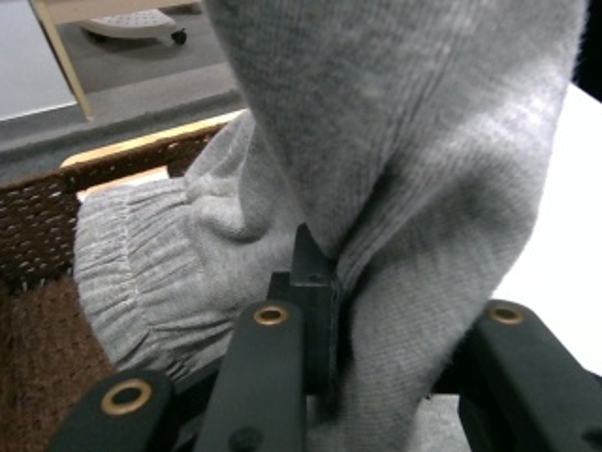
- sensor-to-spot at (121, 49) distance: 175 centimeters
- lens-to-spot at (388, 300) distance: 8 centimeters
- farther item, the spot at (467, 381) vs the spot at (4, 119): the spot at (4, 119)
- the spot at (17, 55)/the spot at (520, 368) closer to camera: the spot at (520, 368)
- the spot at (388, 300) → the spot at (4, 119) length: 162 centimeters
